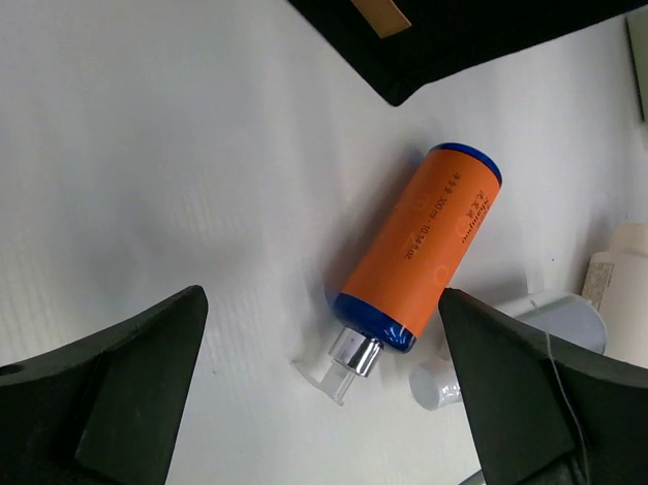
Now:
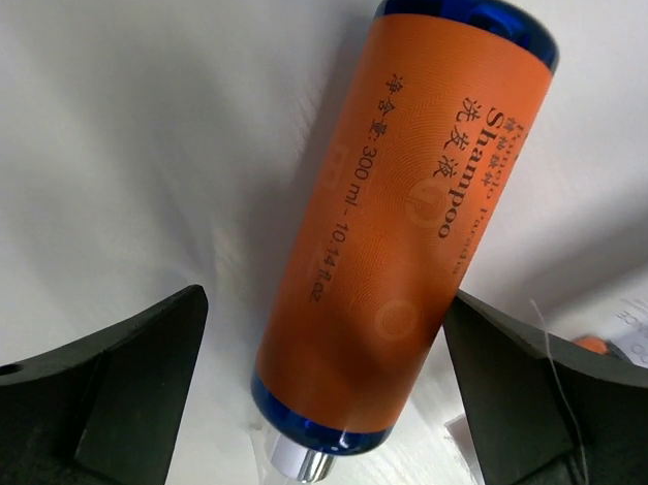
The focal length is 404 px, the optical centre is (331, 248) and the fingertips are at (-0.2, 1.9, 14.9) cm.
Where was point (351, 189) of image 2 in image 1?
[433, 212]
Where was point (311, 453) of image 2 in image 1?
[366, 343]
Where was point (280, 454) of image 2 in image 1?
[340, 348]
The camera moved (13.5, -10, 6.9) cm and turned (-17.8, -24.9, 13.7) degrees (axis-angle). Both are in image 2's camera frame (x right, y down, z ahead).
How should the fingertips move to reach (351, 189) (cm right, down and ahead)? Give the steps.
In image 1: (433, 212)
Lens distortion: small
Without the rotation = (433, 212) rotated by (17.8, 24.9, -13.7) degrees = (648, -11)
Shift in x = 648 - 351 = 297 px
Pixels from centre = 648 - 331 = 317 px
Depth = (focal length * move right - pixels from centre * move ahead) / shift = (404 * 13.5 - 317 * 6.9) / 297 = (5454 - 2187.3) / 297 = 3266.7 / 297 = 11.0 cm
Right of the camera = (x - centre x) * depth / focal length = (351 - 331) * 11.0 / 404 = 0.5 cm
Down from the camera = (y - centre y) * depth / focal length = (189 - 248) * 11.0 / 404 = -1.6 cm
From the fingertips = (right, down, depth) - fingertips = (0.5, -1.6, 11.0) - (-0.2, 1.9, 14.9) = (0.7, -3.5, -3.9) cm
Is that point where the fingertips would close? no
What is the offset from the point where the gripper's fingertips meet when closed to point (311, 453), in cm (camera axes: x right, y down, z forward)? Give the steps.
In image 1: (366, 343)
Lens distortion: small
Without the rotation = (366, 343) rotated by (17.8, 24.9, -13.7) degrees = (569, 184)
Shift in y = 184 - 453 = -269 px
Pixels from centre = 184 - 248 = -64 px
Depth = (focal length * move down - pixels from centre * move ahead) / shift = (404 * (-10) - (-64) * 6.9) / (-269) = (-4040 - (-441.6)) / (-269) = -3598.4 / (-269) = 13.4 cm
Right of the camera = (x - centre x) * depth / focal length = (311 - 331) * 13.4 / 404 = -0.7 cm
Down from the camera = (y - centre y) * depth / focal length = (453 - 248) * 13.4 / 404 = 6.8 cm
From the fingertips = (right, down, depth) - fingertips = (-0.7, 6.8, 13.4) - (-0.2, 1.9, 14.9) = (-0.5, 4.9, -1.5) cm
Is that point where the fingertips would close? no
